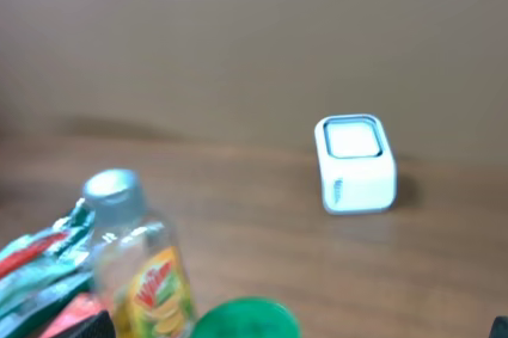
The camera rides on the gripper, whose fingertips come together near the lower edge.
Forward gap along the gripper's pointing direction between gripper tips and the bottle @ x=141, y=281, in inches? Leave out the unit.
5
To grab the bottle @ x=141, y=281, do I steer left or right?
left
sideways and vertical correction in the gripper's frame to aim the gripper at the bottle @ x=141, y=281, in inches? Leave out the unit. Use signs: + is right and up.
(-4, -3)
